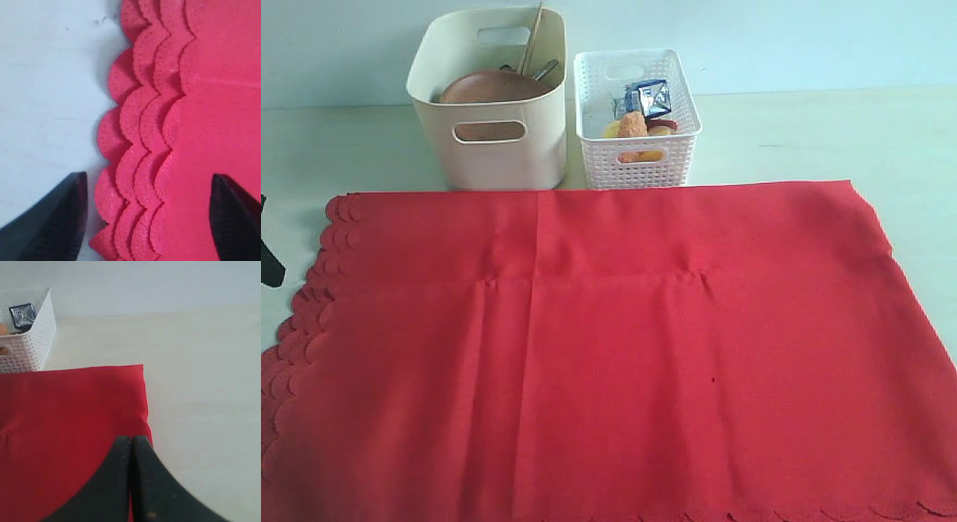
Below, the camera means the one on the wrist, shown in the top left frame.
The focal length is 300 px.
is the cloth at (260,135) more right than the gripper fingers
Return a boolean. true
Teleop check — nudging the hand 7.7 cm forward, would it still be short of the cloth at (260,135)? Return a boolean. true
